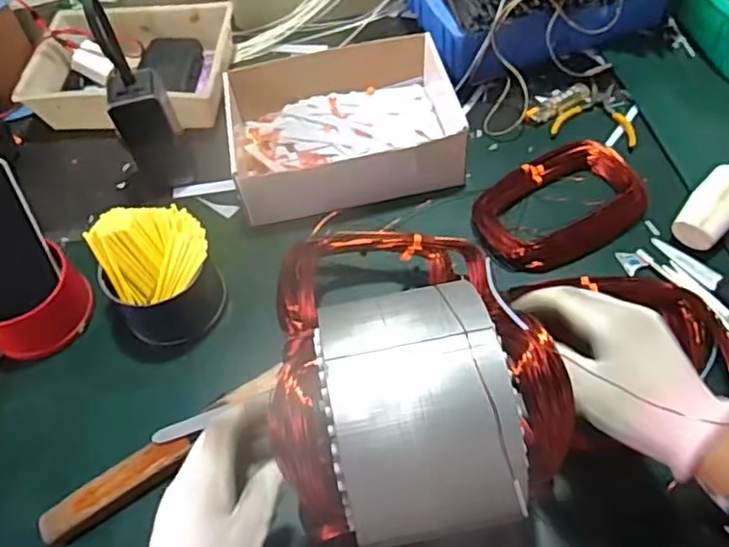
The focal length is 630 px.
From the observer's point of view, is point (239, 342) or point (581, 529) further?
point (239, 342)

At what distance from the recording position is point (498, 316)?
0.388 meters

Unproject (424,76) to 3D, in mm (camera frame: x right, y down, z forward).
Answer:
(73, -241, 774)

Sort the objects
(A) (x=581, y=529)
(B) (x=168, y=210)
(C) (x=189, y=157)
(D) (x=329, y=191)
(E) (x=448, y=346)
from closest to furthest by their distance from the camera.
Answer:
(E) (x=448, y=346)
(A) (x=581, y=529)
(B) (x=168, y=210)
(D) (x=329, y=191)
(C) (x=189, y=157)

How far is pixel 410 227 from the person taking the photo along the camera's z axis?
2.210 feet

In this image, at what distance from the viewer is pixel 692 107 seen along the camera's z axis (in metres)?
0.734

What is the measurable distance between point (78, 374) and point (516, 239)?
0.454 metres

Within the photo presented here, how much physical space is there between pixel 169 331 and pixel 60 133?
38.7cm

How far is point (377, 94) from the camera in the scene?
77.0cm

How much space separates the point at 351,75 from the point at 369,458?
1.813 feet

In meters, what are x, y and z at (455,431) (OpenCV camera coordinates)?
(0.049, 0.086, 0.346)

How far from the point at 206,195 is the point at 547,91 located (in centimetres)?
43.8

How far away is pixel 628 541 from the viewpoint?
1.680 ft

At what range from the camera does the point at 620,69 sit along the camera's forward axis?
0.782 metres

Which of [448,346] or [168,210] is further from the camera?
[168,210]

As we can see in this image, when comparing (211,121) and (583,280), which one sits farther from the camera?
(211,121)

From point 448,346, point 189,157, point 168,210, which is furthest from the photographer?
point 189,157

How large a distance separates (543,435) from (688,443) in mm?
86

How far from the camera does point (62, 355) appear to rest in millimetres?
630

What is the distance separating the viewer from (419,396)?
0.351 m

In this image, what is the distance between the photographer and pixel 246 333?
61.9 cm

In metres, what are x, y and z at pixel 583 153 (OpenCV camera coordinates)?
(0.233, -0.128, 0.675)

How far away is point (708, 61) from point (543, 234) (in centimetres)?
36.0
